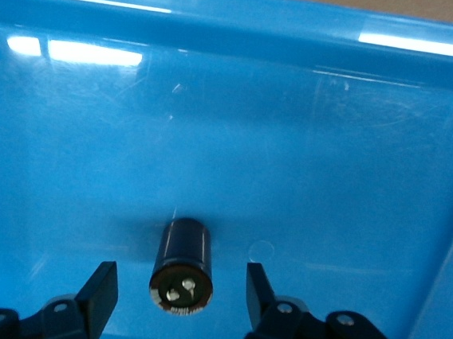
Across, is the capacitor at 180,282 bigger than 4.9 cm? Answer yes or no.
No.

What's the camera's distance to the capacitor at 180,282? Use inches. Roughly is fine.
Roughly 6 in from the viewpoint.

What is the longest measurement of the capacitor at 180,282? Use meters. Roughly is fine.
Maybe 0.05 m.

